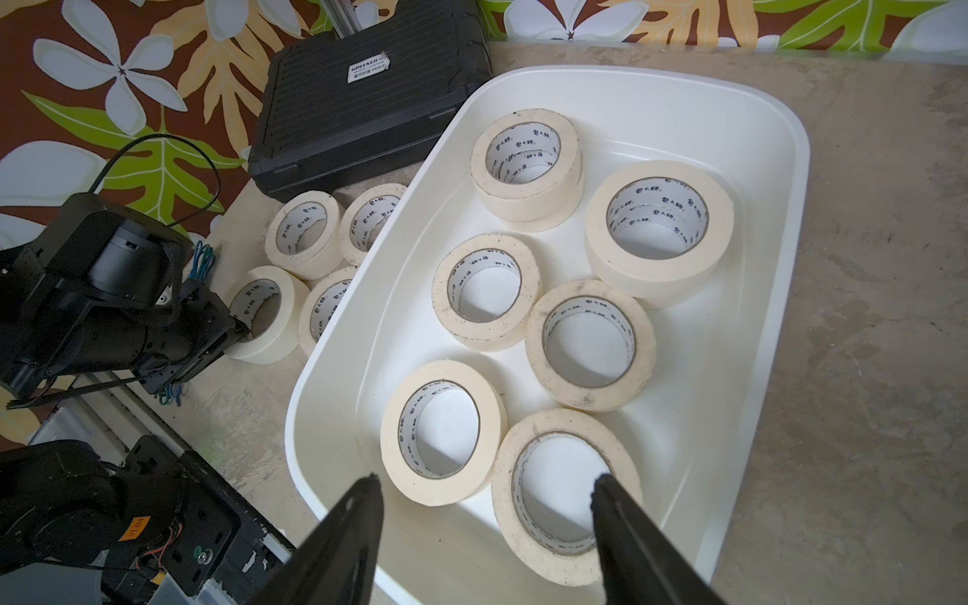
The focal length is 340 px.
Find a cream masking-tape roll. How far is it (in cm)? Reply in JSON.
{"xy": [660, 208], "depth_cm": 34.8}
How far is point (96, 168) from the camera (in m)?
0.469
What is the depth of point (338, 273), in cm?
41.5
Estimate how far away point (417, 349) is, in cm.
38.4
